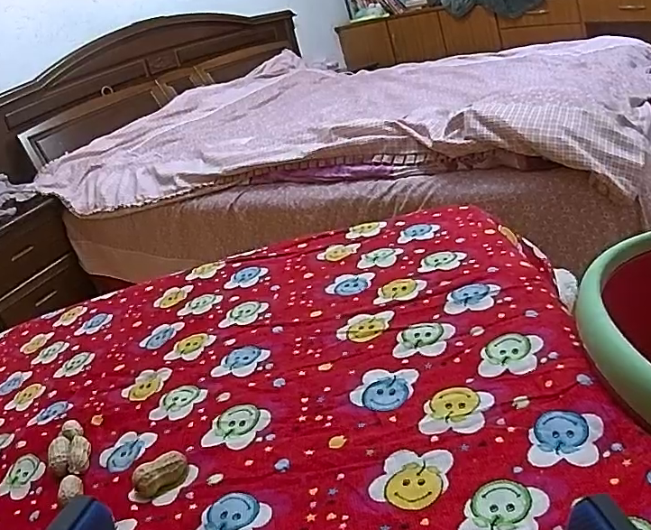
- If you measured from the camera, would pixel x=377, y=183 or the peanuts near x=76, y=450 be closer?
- I'd say the peanuts near x=76, y=450.
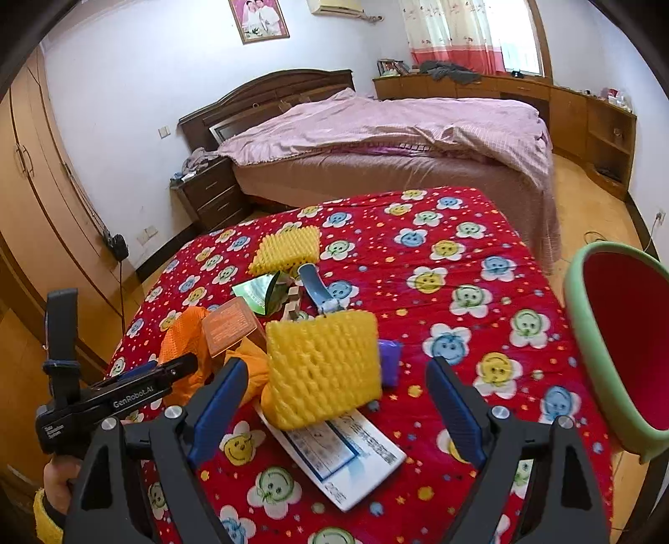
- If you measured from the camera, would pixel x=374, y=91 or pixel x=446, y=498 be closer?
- I'd say pixel x=446, y=498.
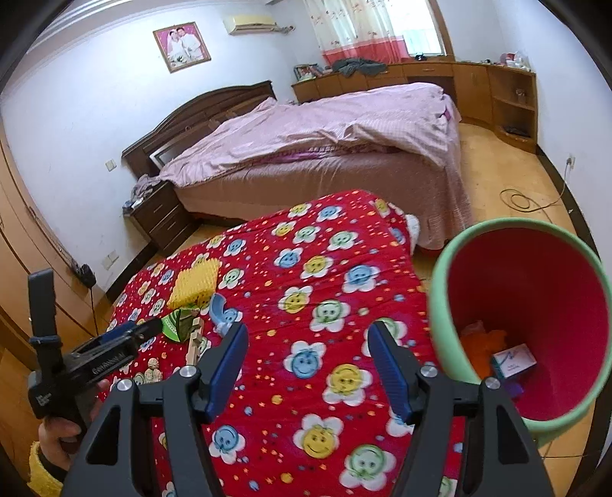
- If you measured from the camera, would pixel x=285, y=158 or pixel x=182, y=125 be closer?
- I'd say pixel x=285, y=158.
